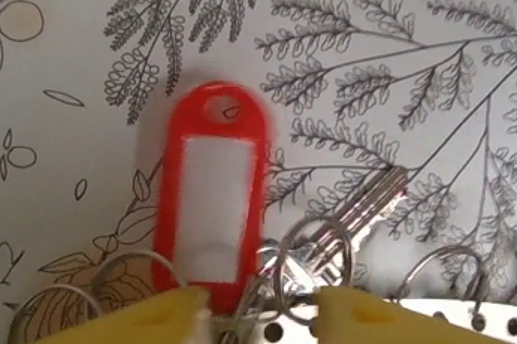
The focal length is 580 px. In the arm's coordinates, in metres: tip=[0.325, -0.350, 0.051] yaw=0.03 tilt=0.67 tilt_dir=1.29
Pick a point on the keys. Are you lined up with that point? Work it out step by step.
Keys: pixel (212, 190)
Where the gripper would land if lowered straight down: (228, 288)
Gap right in the image ≈ -0.003 m
Gap up in the image ≈ 0.021 m
Image right, in the arm's axes = (cos(yaw), sin(yaw)) = (cos(0.03), sin(0.03)) = (1.000, 0.030)
Image up, in the arm's axes = (-sin(yaw), cos(yaw)) = (-0.030, 1.000)
Move = gap right × image right + gap up × image up = -0.003 × (1.000, 0.030) + 0.021 × (-0.030, 1.000) = (-0.004, 0.021) m
Target = tip + move = (0.325, -0.350) + (-0.004, 0.021) = (0.321, -0.329) m
Distance to move = √((-0.004)² + 0.021²) = 0.021 m
Lined up (within 0.02 m)? 0.021 ≥ 0.02, so no
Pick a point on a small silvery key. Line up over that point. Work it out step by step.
Small silvery key: pixel (353, 220)
Where the gripper would land if lowered straight down: (228, 288)
Gap right in the image ≈ 0.029 m
Gap up in the image ≈ 0.014 m
Image right, in the arm's axes = (cos(yaw), sin(yaw)) = (cos(0.03), sin(0.03)) = (1.000, 0.030)
Image up, in the arm's axes = (-sin(yaw), cos(yaw)) = (-0.030, 1.000)
Move = gap right × image right + gap up × image up = 0.029 × (1.000, 0.030) + 0.014 × (-0.030, 1.000) = (0.029, 0.015) m
Target = tip + move = (0.325, -0.350) + (0.029, 0.015) = (0.354, -0.335) m
Distance to move = √(0.029² + 0.015²) = 0.033 m
Lined up to begin with (within 0.02 m)? 0.033 ≥ 0.02, so no
